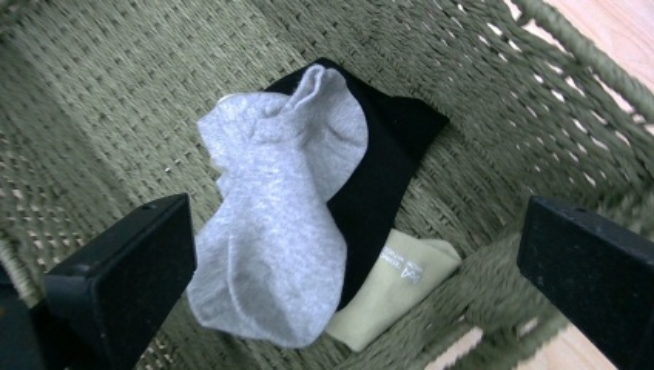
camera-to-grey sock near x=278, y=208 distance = 8 inches
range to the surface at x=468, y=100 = 8 inches
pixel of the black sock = x=378, y=178
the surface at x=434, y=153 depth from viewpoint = 9 inches
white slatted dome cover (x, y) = no white slatted dome cover in view
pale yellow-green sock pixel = x=392, y=289
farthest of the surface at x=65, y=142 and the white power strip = white power strip not visible
